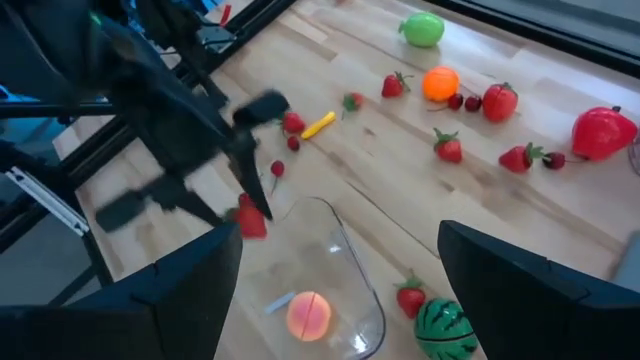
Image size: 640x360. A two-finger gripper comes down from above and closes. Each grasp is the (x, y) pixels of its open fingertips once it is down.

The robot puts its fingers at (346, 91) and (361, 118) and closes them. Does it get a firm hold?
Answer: Yes

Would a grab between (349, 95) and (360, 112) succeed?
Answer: Yes

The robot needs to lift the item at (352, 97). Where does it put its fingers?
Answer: [[340, 103], [365, 103]]

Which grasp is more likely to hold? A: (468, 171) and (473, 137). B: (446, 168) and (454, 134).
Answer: B

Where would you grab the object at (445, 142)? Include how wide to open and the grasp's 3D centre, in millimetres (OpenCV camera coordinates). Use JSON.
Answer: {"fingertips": [[427, 154], [466, 147]], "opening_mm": 52, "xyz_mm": [176, -38, 449]}

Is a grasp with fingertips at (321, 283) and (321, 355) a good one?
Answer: Yes

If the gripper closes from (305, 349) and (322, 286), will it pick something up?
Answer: Yes

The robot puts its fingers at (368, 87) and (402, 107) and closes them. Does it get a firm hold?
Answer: No

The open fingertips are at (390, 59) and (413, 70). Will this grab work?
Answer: No

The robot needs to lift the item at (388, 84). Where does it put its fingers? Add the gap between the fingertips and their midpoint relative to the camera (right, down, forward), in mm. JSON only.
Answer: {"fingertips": [[379, 78], [410, 100]], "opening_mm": 72, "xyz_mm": [122, -143, 522]}

